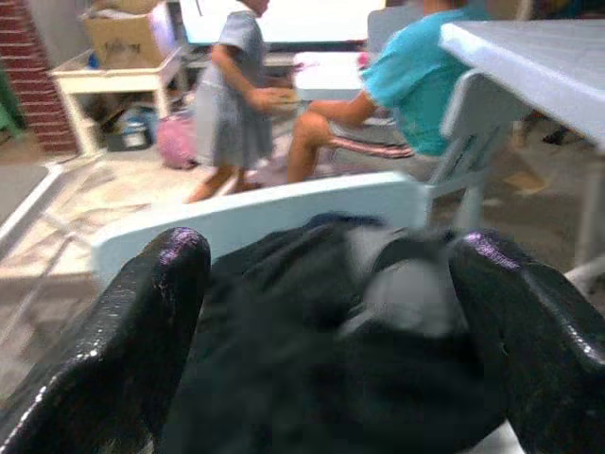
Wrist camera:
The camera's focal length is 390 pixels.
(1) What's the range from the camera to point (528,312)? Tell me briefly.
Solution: About 6.9 cm.
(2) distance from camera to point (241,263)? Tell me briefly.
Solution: Roughly 32.6 cm from the viewpoint.
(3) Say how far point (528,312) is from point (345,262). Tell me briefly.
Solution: Roughly 20.5 cm in a straight line.
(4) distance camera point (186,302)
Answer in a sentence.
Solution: The depth is 8.3 cm.
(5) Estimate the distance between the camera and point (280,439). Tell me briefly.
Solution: Depth: 24.3 cm.
